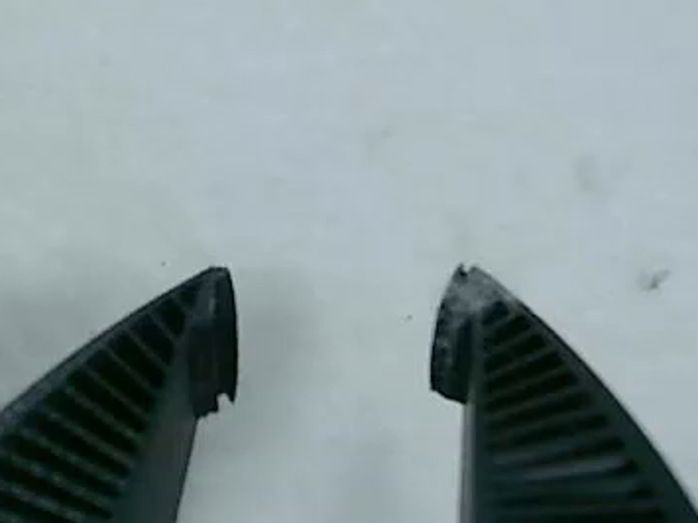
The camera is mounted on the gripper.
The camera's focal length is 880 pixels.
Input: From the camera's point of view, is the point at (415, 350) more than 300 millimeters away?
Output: No
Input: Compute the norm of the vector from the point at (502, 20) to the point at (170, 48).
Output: 72 millimeters
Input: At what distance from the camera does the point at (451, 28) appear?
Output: 189 millimeters
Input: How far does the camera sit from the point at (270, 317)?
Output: 170 millimeters
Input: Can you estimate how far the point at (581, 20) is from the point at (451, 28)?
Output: 30 millimeters
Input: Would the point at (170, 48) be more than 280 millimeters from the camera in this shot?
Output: No
